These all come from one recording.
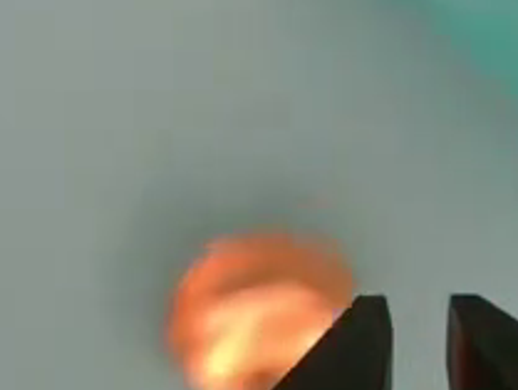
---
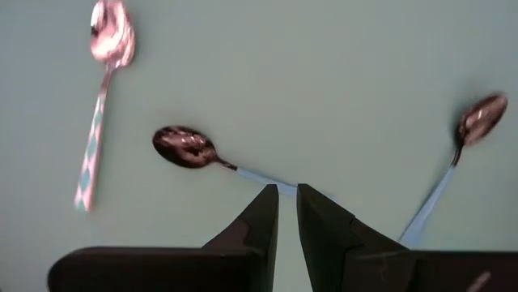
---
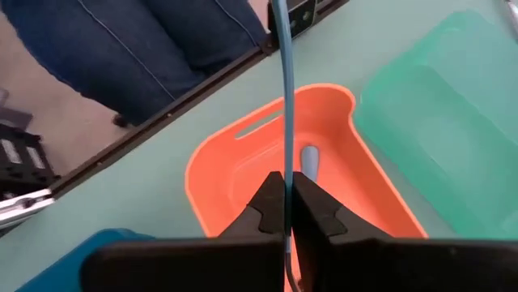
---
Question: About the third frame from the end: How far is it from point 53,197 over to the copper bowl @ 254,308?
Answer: 0.064 metres.

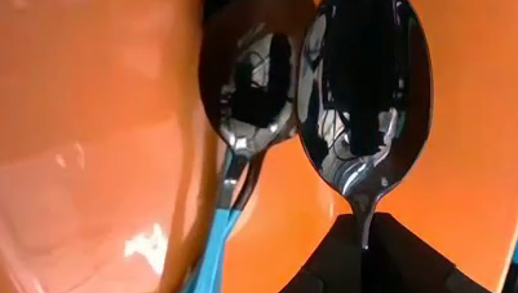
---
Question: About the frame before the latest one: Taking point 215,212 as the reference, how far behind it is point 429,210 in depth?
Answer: 0.039 metres.

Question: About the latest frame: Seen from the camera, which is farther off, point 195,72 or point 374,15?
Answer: Point 195,72.

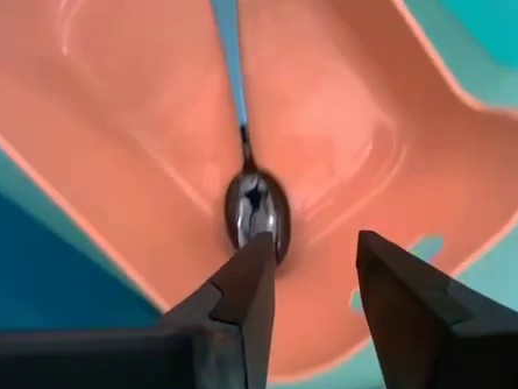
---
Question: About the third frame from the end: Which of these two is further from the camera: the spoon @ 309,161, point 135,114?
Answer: Point 135,114.

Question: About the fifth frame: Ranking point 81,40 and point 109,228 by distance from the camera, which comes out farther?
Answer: Point 81,40.

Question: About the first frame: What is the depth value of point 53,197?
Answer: 0.229 metres.

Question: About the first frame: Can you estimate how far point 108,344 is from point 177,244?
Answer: 0.034 metres.

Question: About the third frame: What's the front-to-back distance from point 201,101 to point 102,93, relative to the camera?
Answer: 0.134 metres.

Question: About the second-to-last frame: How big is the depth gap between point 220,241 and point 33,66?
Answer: 0.045 metres.

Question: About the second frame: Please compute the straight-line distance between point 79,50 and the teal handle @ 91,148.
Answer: 0.090 metres.

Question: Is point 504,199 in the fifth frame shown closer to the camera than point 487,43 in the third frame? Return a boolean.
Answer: True

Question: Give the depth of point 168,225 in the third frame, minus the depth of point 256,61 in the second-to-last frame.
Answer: 0.139 metres.

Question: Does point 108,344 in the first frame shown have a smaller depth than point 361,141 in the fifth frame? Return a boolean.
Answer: False

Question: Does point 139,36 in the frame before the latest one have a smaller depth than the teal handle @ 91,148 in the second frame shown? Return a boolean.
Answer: True

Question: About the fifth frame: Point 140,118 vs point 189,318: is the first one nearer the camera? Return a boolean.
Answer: False

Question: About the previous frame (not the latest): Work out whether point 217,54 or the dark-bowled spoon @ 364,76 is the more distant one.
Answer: Point 217,54.

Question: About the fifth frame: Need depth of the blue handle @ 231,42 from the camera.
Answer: 0.185 metres.

